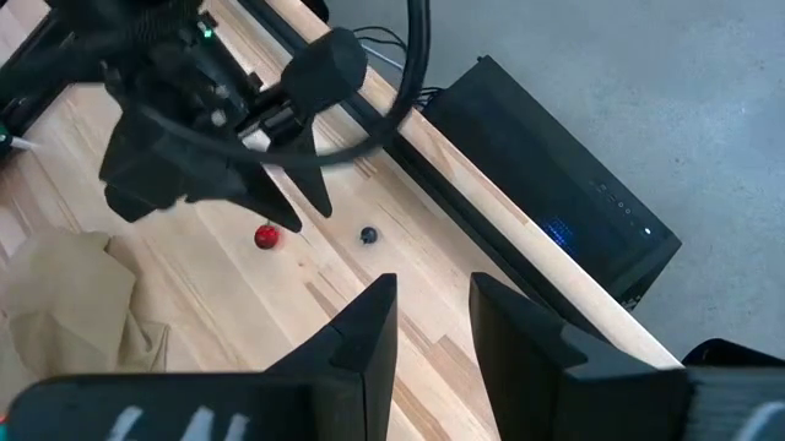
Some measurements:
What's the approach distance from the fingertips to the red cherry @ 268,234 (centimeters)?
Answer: 25.1 cm
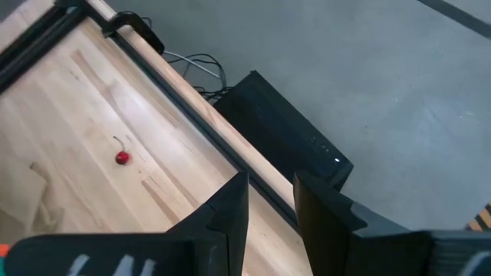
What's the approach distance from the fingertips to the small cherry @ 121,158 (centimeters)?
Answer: 31.3 cm
